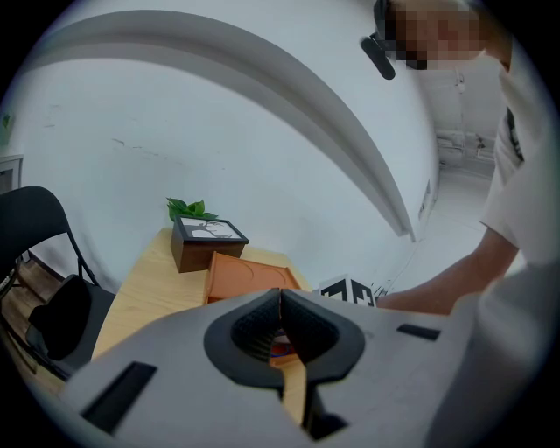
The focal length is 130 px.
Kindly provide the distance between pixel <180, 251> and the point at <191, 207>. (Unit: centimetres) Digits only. 22
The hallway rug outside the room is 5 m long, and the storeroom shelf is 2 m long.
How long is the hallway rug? 5 m
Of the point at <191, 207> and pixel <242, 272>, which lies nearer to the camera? pixel <242, 272>
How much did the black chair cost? The photo can't tell us its price.
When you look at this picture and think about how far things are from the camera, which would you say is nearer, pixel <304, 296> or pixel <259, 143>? pixel <304, 296>
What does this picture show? It is a fisheye view past a gripper toward a wooden table with boxes and a green plant on it, with a black chair on the left and a person on the right.
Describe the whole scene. A gripper with dark jaws is in the foreground, facing a light wooden table that holds a dark brown box, an orange-brown tray-like object and some green leaves. A black chair stands to the left, and a person in a white top is on the right with their face pixelated. Behind the table is a plain white wall with a few marks on it.
